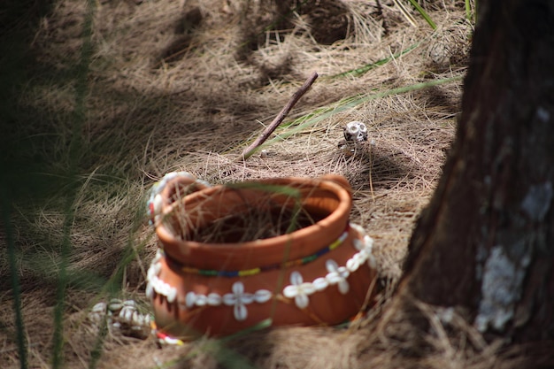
The pot rim at pixel [265, 244] to point [455, 289], how far in centimetres? 16.7 centimeters.
The colorful beaded band at pixel [269, 267] to the terracotta clay pot at pixel [259, 265], how far in centimetres? 0.9 centimeters.
The wooden stick at pixel [279, 117] to point [336, 186], how far in centimetres? 37.9 centimeters.
